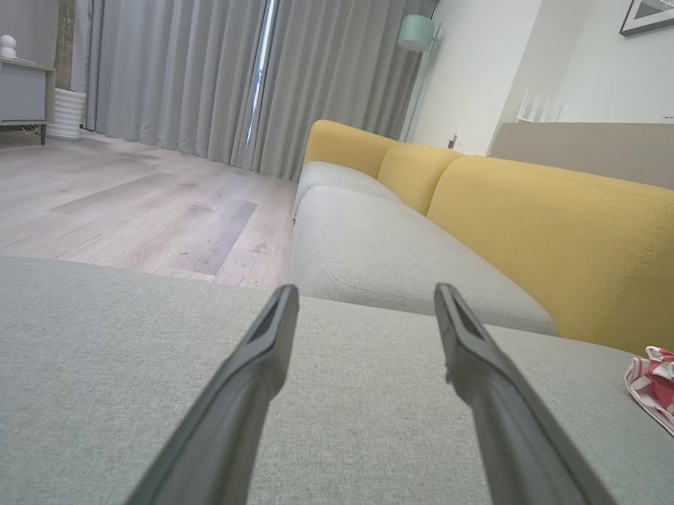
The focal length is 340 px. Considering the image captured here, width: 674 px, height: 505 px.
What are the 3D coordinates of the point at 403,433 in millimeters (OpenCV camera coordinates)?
(50, 136, 247)

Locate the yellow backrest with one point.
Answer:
(581, 245)

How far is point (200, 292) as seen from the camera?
403 mm

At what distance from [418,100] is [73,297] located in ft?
11.384

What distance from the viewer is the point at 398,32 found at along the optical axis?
10.928ft

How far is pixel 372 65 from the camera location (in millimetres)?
3408

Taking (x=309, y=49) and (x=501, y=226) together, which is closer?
(x=501, y=226)

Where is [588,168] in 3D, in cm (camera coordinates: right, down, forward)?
(89.6, -30.2, 115.3)

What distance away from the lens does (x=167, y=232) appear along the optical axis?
4.950 feet

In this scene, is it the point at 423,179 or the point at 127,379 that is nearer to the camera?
the point at 127,379

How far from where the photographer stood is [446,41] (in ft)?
9.289

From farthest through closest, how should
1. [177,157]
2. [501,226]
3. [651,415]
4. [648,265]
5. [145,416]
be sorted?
[177,157], [501,226], [648,265], [651,415], [145,416]

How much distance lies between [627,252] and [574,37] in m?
1.637

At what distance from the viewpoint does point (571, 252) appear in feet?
2.575

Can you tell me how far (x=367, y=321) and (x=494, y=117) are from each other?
1.857 m

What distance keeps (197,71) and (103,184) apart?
1926mm

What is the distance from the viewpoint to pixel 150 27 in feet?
10.390

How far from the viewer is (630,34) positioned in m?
1.354
